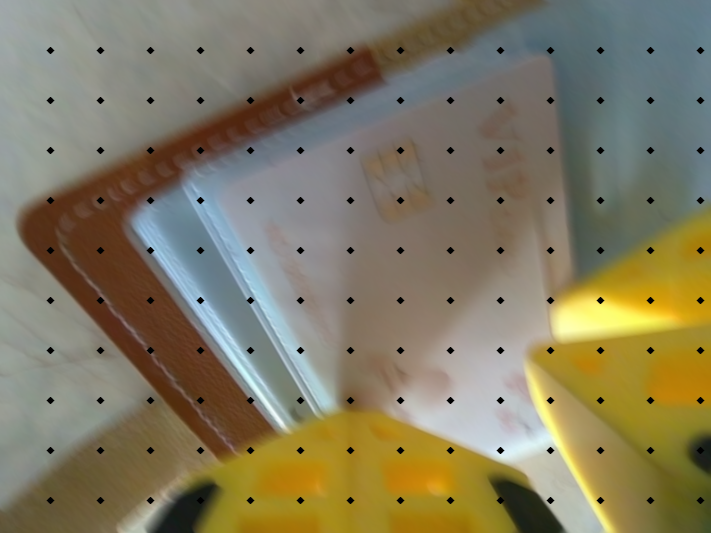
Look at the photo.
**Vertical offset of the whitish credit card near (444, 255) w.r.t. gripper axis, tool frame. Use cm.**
up 4.0 cm

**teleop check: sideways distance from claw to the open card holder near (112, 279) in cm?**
left 4.0 cm

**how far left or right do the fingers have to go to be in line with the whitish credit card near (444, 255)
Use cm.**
right 1.6 cm

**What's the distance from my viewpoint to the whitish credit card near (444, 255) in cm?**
around 7.7 cm

